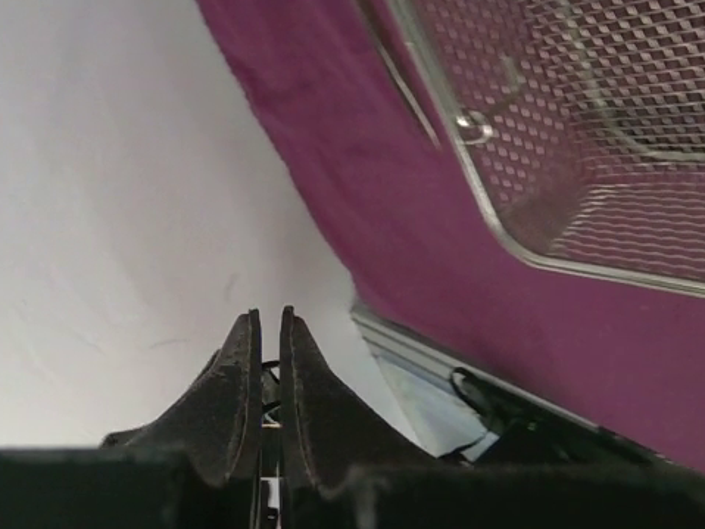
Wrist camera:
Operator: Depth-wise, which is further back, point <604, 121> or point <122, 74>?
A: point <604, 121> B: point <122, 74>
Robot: B
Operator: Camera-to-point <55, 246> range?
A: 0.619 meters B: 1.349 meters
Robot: A
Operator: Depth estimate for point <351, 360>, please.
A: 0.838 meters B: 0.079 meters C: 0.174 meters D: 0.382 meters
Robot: A
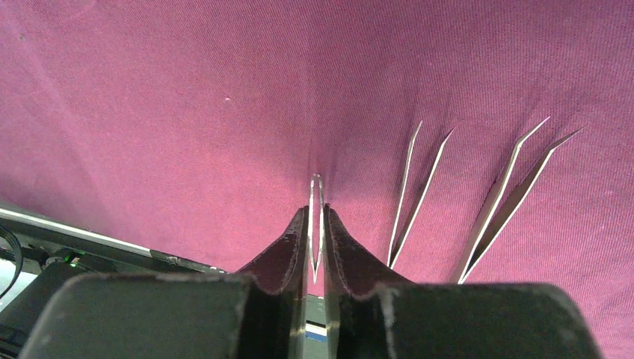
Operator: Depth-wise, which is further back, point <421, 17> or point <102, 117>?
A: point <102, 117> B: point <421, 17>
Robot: A
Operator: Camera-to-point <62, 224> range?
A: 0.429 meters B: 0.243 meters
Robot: B
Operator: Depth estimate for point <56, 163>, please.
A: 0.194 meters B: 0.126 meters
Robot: A
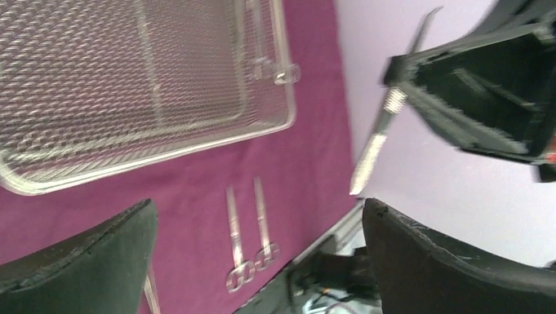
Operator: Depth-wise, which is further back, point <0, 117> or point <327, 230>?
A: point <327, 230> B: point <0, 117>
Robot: A
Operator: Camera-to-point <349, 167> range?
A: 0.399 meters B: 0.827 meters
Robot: B
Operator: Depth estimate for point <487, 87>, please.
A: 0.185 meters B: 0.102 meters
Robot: A
